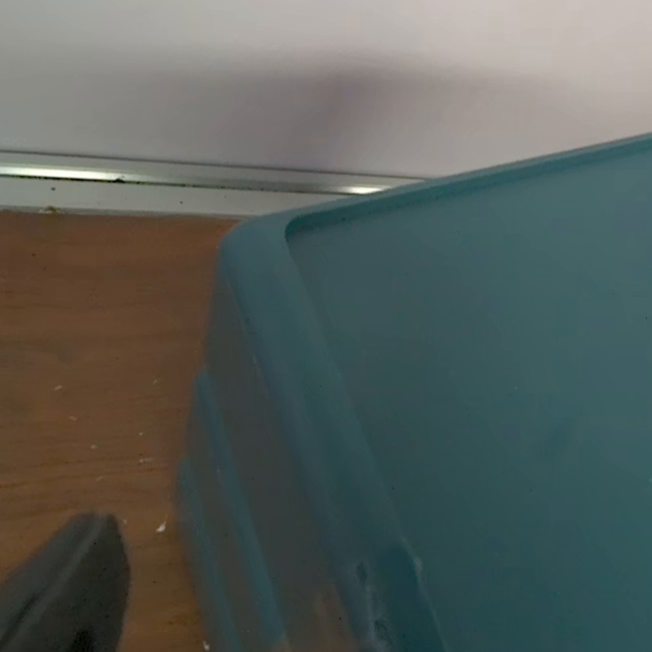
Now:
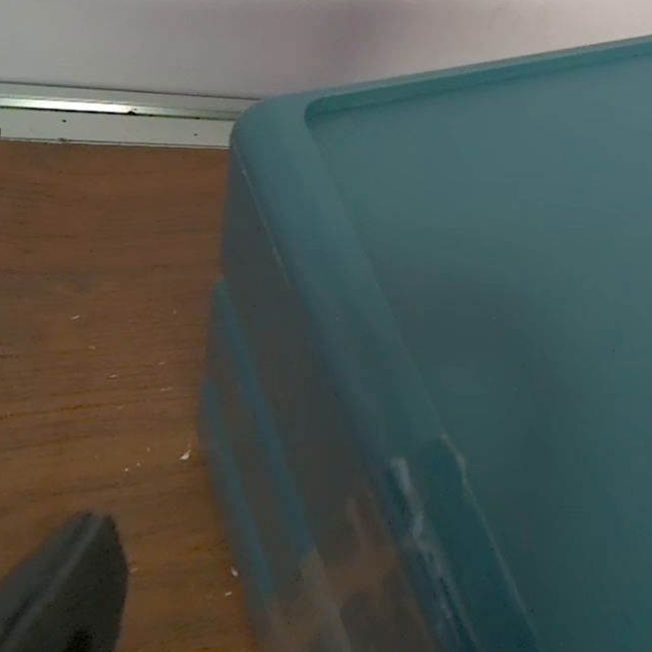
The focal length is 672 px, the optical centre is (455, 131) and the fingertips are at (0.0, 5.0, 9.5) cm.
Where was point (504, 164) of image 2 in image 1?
[467, 273]
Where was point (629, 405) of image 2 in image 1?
[574, 504]
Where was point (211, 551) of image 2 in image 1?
[185, 625]
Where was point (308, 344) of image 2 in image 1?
[281, 447]
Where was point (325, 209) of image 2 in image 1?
[299, 322]
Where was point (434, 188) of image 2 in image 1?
[401, 299]
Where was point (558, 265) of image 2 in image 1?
[514, 370]
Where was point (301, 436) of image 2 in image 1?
[274, 529]
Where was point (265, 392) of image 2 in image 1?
[241, 481]
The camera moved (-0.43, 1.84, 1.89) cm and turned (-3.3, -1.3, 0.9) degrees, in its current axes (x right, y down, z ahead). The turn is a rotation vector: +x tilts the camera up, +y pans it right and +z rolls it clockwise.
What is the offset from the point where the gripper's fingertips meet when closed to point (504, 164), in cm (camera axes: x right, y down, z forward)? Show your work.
In image 1: (467, 273)
Lens distortion: small, but non-square pixels can throw off triangulation
Depth ≈ 17.3 cm
Right of the camera = (x − centre x) × depth / focal length = (504 − 455) × 17.3 / 672 = 1.3 cm
Down from the camera = (y − centre y) × depth / focal length = (164 − 131) × 17.3 / 672 = 0.8 cm
Offset = (right, down, depth) − fingertips = (1.3, 0.8, 17.3) − (0.0, 5.0, 9.5) = (1.3, -4.2, 7.8) cm
Is that point where the fingertips would close? no
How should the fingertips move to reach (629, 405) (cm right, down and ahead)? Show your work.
In image 1: (574, 504)
Lens distortion: small, but non-square pixels can throw off triangulation
Depth ≈ 14.5 cm
Right of the camera ≈ 3.7 cm
Down from the camera ≈ 5.5 cm
Offset = (right, down, depth) − fingertips = (3.7, 5.5, 14.5) − (0.0, 5.0, 9.5) = (3.7, 0.5, 5.0) cm
Is that point where the fingertips would close? no
